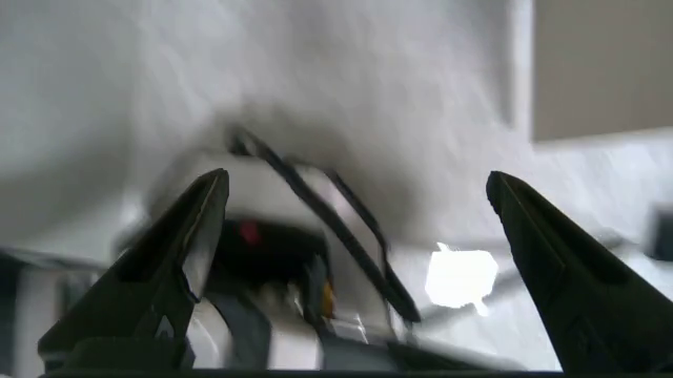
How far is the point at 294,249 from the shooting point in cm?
54.9

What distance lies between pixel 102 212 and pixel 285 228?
0.56 meters

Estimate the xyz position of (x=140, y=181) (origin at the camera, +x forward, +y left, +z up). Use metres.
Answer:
(0.888, 0.505, 0.016)

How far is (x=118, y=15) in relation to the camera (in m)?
0.76

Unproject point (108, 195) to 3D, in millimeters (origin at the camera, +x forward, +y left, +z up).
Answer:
(841, 557, -21)

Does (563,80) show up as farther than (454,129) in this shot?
No

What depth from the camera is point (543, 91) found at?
21.12 inches

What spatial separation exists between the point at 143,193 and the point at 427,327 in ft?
2.54

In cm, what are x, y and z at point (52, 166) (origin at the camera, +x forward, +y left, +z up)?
(68.8, 57.0, 4.2)

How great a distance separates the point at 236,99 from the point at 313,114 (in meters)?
0.20

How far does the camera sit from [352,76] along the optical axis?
2.503 feet

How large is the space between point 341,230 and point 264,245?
0.423 ft

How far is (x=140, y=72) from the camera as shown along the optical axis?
2.756 feet

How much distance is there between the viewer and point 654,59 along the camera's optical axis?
1.051ft

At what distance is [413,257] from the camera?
0.77 metres

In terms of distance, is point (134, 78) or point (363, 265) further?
point (134, 78)

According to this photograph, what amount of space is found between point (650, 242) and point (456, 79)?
49.7 centimetres

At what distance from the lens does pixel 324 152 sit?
2.575 feet

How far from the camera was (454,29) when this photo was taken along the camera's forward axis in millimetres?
716

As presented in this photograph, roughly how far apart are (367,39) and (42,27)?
613mm
